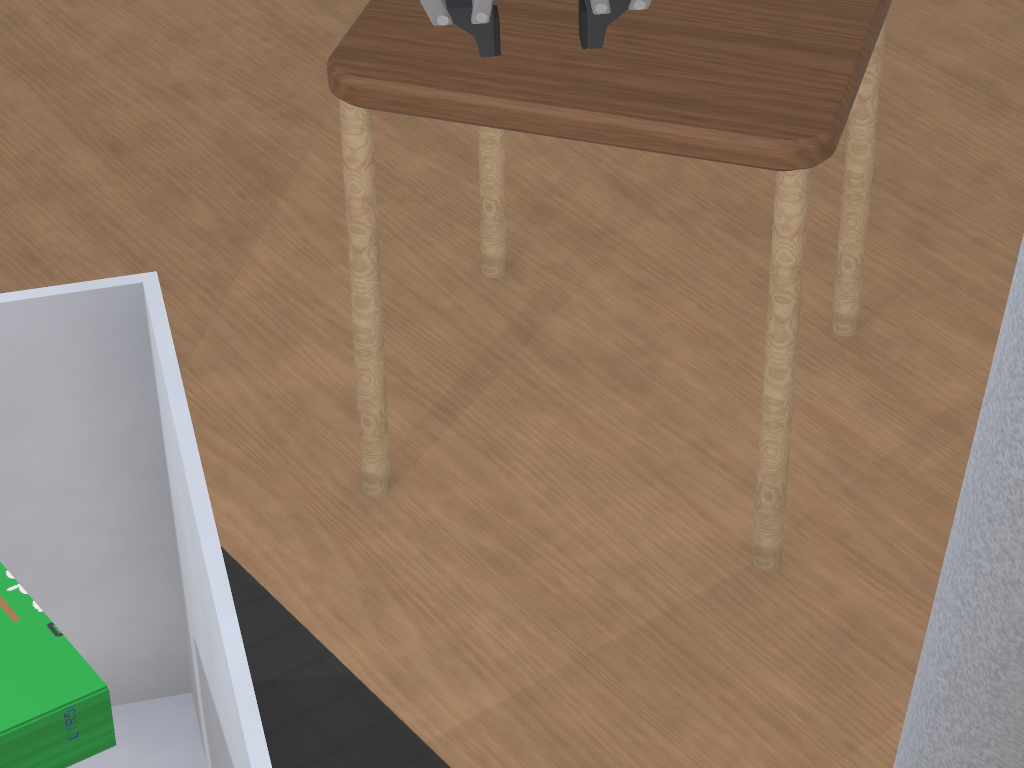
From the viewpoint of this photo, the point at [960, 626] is 0.4 metres away.
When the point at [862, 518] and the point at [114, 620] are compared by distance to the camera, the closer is the point at [114, 620].
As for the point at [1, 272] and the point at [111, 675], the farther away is the point at [1, 272].
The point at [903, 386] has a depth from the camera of 2.5 metres.
